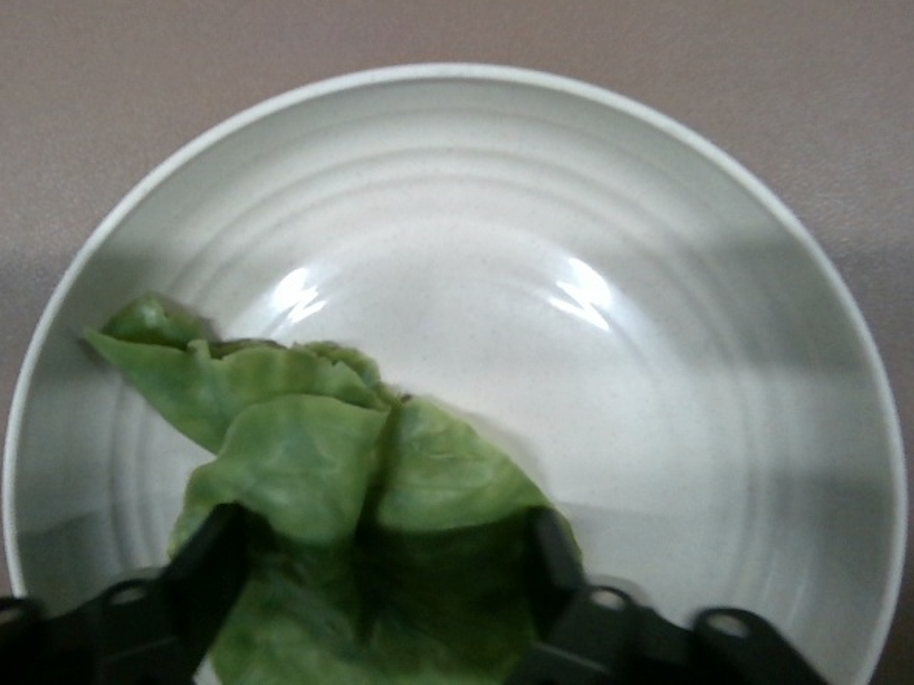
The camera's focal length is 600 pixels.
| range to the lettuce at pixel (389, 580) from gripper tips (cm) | 2.4 |
